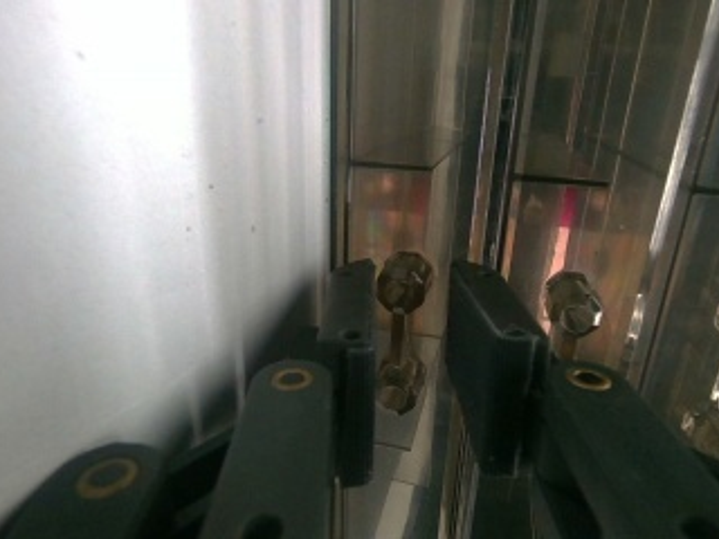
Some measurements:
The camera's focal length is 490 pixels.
**Question:** I'd like the distance from the camera to pixel 212,84.
A) 62 mm B) 102 mm
**Answer:** A)

**Question:** Say which is more distant from the camera: the small drawer knob at 401,326 or pixel 214,214.
A) the small drawer knob at 401,326 B) pixel 214,214
**Answer:** A)

**Question:** Camera distance of pixel 104,349?
A) 83 mm B) 50 mm
**Answer:** B)

**Question:** Where along the depth axis is pixel 147,382, counting from the camera?
A) 39 mm B) 83 mm C) 57 mm D) 122 mm
**Answer:** C)

**Question:** Depth reading at pixel 524,129?
A) 149 mm B) 52 mm C) 88 mm D) 253 mm
**Answer:** C)

**Question:** Quick one: depth of pixel 308,140?
A) 34 mm B) 57 mm C) 95 mm
**Answer:** C)

**Question:** What's the camera depth reading for pixel 297,290?
A) 47 mm B) 25 mm C) 89 mm D) 166 mm
**Answer:** C)

**Question:** Tell me the distance between pixel 297,290 and the small drawer knob at 401,326.
**Answer:** 21 mm

